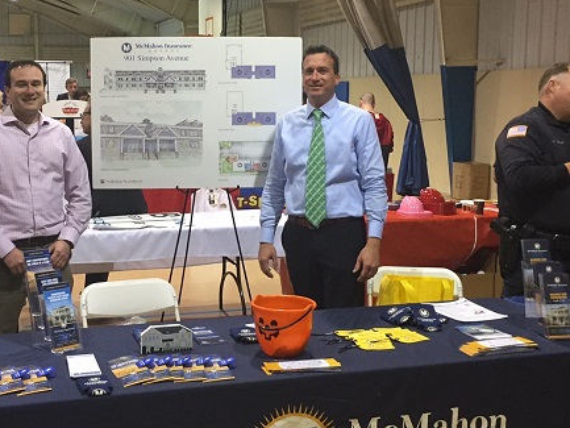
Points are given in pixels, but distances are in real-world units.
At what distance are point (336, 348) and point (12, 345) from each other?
34.0 inches

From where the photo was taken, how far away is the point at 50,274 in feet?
6.69

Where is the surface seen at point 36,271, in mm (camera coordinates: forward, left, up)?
(2031, 662, -155)

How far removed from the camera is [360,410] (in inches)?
76.1

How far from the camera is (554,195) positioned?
2792 millimetres

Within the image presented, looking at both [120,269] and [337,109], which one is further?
[120,269]

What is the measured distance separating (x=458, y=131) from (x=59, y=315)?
23.9 ft

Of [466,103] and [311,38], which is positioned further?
[311,38]

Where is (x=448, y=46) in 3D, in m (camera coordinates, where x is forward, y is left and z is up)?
(8.55, -1.76, 1.81)

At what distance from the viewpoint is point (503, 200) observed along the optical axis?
2.94m

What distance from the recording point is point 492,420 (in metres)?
2.06

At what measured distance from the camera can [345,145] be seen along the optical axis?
2.72 m

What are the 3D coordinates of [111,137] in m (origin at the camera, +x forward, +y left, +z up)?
(3.56, 0.81, 0.35)

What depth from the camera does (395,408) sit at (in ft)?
6.45

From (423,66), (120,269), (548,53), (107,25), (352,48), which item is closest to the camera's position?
(120,269)

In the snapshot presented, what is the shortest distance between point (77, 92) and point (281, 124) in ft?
25.2

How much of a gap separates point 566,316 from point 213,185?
6.07ft

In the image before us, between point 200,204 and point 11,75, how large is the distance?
2.26 metres

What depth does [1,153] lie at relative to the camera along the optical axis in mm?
2572

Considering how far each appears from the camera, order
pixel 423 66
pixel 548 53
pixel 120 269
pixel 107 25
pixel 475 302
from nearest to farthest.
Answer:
pixel 475 302
pixel 120 269
pixel 548 53
pixel 423 66
pixel 107 25

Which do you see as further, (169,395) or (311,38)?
(311,38)

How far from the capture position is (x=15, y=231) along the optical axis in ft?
8.54

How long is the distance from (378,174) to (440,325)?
0.65 metres
